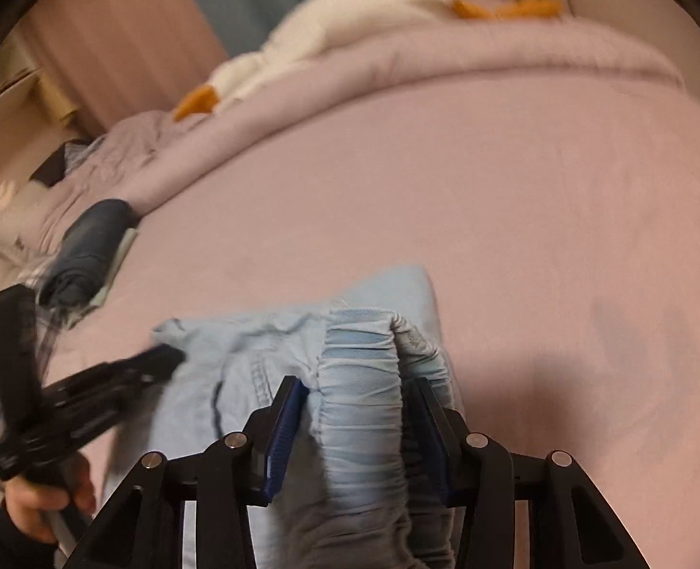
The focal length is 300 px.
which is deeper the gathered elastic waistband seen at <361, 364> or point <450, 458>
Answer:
Probably the gathered elastic waistband seen at <361, 364>.
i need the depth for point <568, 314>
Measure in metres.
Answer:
Depth: 0.121 m.
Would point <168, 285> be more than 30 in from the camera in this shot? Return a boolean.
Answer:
False
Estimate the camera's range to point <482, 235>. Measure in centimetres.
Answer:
About 17.2 cm from the camera.
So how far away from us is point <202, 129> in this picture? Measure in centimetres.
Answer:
Looks like 45.4 cm.
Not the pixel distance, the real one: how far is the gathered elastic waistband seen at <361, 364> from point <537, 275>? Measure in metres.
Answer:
0.115 m or so.
